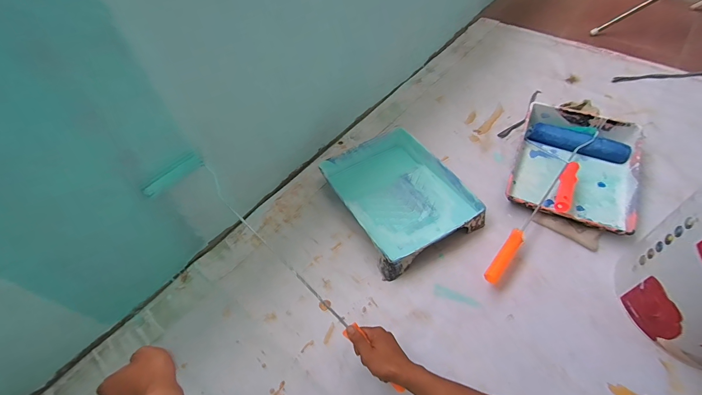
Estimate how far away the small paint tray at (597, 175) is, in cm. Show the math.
Edge pixels: (517, 154), (639, 184)
Physical span ≈ 32.6 cm
Apparent span = √((639 − 517)² + (184 − 154)²) = 126 px
Focal length ≈ 330 px
Distance = focal length × physical span ÷ apparent span = 330 × 32.6 ÷ 126 = 85.4 cm
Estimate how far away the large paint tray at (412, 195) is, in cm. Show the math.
Edge pixels: (326, 159), (396, 278)
Physical span ≈ 35.4 cm
Apparent span = √((396 − 326)² + (278 − 159)²) = 138 px
Distance = focal length × physical span ÷ apparent span = 330 × 35.4 ÷ 138 = 84.7 cm
